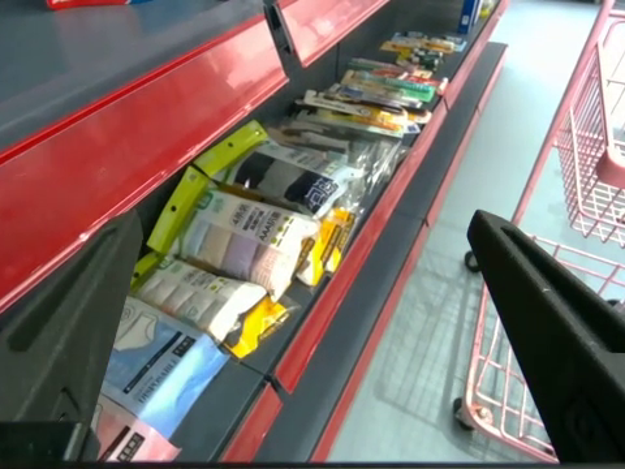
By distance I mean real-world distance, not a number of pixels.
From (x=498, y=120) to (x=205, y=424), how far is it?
1.976 metres

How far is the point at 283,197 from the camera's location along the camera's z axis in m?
0.642

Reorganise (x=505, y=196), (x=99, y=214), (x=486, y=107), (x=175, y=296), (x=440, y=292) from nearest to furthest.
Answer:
(x=99, y=214), (x=175, y=296), (x=440, y=292), (x=505, y=196), (x=486, y=107)

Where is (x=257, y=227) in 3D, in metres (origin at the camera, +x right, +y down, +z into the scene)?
(-0.081, -0.010, 0.614)

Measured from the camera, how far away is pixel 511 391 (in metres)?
1.060

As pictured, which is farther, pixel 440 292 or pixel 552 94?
pixel 552 94

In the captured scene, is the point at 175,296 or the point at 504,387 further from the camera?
the point at 504,387

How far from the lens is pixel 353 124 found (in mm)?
946

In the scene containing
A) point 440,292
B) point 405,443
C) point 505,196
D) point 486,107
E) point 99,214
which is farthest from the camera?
point 486,107

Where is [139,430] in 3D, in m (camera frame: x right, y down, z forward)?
(-0.181, 0.205, 0.430)

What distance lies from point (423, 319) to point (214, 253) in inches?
30.30

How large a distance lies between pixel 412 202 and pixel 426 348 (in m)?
0.433

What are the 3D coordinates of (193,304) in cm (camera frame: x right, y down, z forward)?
(-15.7, 9.2, 54.9)

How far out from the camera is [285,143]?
0.840 metres

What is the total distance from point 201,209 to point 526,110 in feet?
6.419

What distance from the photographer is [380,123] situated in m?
0.952

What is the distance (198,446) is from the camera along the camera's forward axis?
0.458 metres

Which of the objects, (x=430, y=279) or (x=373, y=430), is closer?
(x=373, y=430)

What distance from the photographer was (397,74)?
3.832 feet

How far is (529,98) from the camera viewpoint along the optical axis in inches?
86.60

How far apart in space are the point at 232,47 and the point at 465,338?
111.8 cm

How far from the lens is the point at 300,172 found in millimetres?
666

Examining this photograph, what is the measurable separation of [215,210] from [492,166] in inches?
57.52
